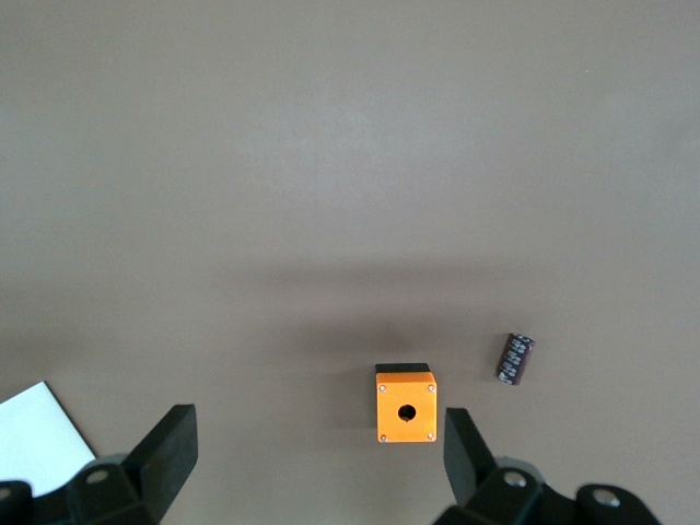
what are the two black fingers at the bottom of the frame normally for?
They're for gripping and holding objects.

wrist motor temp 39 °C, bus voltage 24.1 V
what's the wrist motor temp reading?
39 °C

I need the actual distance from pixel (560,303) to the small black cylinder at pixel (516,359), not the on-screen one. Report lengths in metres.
around 0.095 m

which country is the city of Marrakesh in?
Marrakesh is in Morocco.

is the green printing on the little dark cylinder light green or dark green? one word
White

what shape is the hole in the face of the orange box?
It's roughly round, with a small notch at the bottom.

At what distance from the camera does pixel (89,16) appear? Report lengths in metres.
around 0.506 m

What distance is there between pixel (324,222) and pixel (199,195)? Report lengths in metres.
around 0.162 m

